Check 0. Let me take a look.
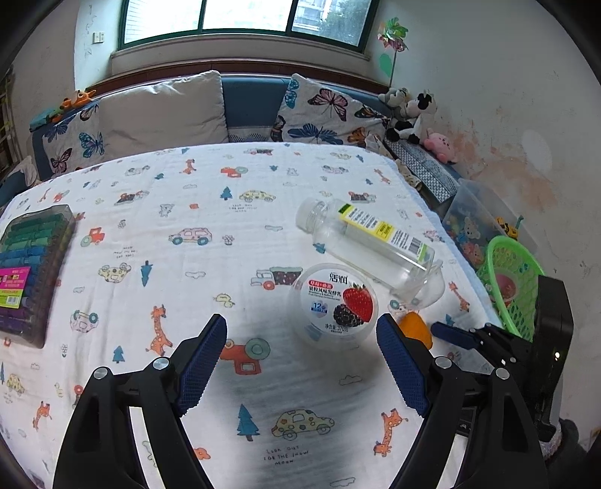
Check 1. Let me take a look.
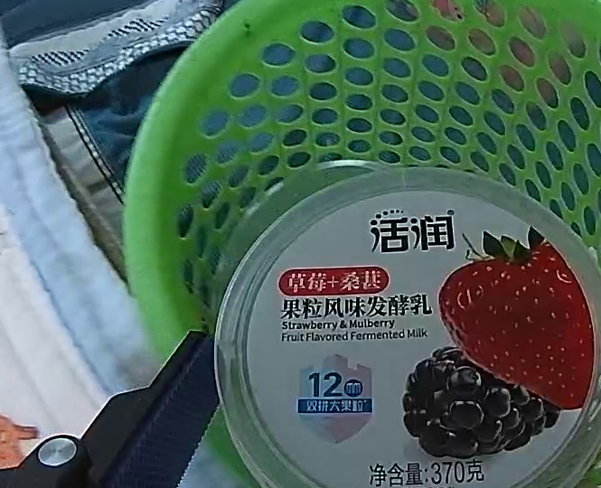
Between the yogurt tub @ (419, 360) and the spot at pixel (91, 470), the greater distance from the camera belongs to the yogurt tub @ (419, 360).
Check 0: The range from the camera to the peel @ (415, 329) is 20 cm.
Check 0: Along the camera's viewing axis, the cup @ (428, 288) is 22 cm out.
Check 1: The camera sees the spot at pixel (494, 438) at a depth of 11 cm.
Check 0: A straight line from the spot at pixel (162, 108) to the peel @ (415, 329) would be 108 cm long.
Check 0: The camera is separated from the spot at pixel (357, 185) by 39 cm.
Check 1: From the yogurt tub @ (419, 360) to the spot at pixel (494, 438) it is 2 cm.
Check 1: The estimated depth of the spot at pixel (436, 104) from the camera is 32 cm.
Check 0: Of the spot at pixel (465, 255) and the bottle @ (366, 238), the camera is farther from the spot at pixel (465, 255).
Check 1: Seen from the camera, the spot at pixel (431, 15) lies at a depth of 26 cm.
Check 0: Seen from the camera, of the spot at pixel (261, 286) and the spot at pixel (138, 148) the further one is the spot at pixel (138, 148).
